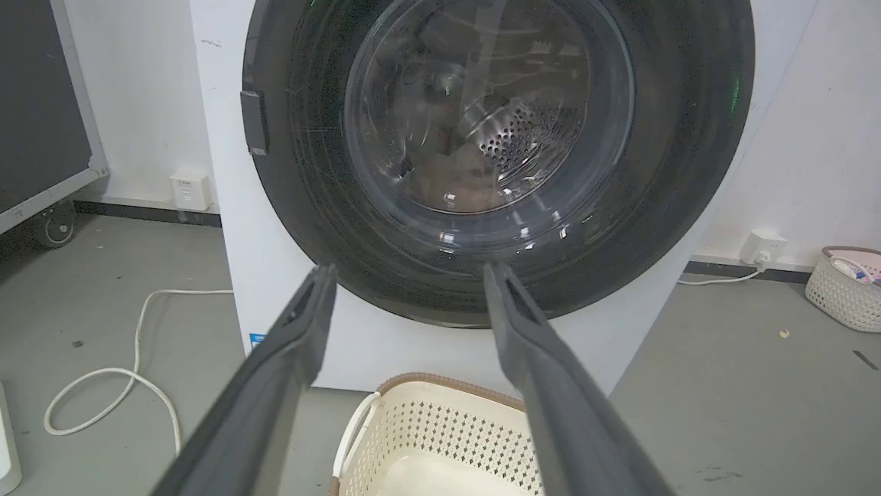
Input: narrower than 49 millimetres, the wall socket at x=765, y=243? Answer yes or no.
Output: No
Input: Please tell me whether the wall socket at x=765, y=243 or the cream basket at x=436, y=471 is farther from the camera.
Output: wall socket
